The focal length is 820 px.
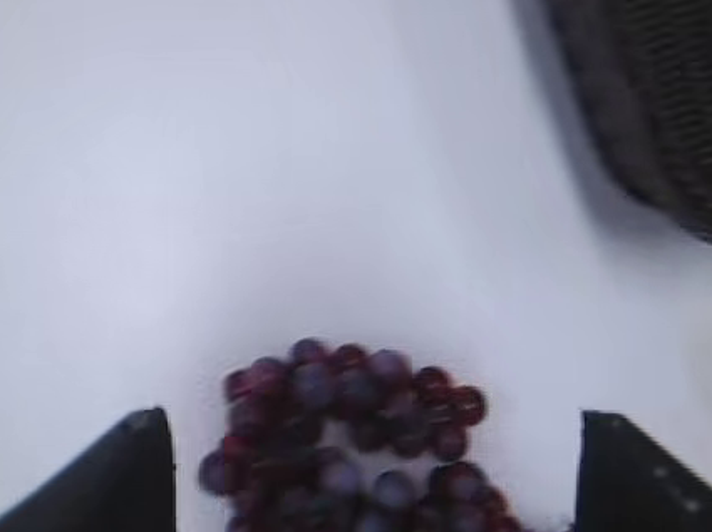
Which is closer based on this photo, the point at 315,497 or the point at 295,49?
the point at 315,497

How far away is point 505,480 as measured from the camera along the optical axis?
382 millimetres

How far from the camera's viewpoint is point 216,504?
1.223ft

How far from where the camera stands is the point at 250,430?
13.03 inches

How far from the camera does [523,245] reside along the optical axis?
0.390m

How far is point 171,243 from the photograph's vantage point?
37.8cm

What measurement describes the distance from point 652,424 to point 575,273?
3.11 inches

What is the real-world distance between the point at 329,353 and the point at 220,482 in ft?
0.221

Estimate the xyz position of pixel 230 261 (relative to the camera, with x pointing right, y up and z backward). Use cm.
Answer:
(-5.8, 0.2, -38.0)

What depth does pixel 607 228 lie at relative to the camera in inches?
15.47

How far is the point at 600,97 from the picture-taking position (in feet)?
1.197

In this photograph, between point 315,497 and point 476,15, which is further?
point 476,15

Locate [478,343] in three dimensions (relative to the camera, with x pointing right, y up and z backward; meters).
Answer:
(0.057, -0.037, -0.386)

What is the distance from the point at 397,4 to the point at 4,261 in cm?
21.7

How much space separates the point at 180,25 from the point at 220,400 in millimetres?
175

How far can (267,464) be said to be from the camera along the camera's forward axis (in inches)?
12.99

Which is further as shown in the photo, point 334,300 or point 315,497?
point 334,300

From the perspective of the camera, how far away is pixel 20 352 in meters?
0.371

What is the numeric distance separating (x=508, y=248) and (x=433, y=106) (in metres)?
0.077

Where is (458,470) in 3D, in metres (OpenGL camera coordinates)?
(0.042, -0.085, -0.343)

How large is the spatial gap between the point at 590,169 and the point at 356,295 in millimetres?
128

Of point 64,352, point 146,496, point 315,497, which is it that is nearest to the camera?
point 146,496

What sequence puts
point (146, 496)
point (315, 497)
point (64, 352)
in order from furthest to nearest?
point (64, 352) > point (315, 497) > point (146, 496)
